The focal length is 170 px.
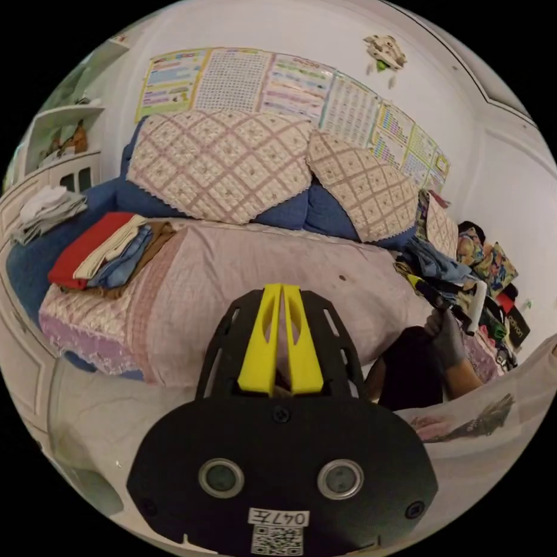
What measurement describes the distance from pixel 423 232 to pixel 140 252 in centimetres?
209.4

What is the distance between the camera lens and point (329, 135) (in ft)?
2.805

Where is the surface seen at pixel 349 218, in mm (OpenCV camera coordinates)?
(457, -397, 1004)

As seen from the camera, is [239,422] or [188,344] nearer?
[239,422]

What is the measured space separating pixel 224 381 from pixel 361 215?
1.206 m

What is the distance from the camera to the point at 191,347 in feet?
1.240

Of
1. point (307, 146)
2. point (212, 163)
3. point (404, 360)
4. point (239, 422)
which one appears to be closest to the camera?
point (239, 422)

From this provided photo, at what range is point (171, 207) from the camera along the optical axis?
0.744 m

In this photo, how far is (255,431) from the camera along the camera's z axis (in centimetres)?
4.0

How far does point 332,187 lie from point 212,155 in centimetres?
72.5

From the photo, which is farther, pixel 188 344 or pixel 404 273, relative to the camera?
pixel 404 273

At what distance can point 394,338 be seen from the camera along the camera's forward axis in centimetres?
58.3

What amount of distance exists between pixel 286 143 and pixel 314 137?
229 mm

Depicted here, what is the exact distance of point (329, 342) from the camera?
0.077 metres

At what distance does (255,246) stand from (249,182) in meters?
0.372

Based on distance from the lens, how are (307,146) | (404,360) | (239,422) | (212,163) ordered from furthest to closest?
(307,146)
(212,163)
(404,360)
(239,422)

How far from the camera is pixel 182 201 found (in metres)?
0.751

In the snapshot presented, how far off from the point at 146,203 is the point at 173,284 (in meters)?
0.609

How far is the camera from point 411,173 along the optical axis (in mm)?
1240

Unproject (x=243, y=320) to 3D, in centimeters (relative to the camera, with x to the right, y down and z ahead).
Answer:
(-1.9, 2.3, 8.9)

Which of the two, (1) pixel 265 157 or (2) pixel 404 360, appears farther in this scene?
(1) pixel 265 157

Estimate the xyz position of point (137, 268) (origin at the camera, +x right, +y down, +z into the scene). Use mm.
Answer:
(-515, -41, 488)

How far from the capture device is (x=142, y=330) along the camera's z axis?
1.166ft
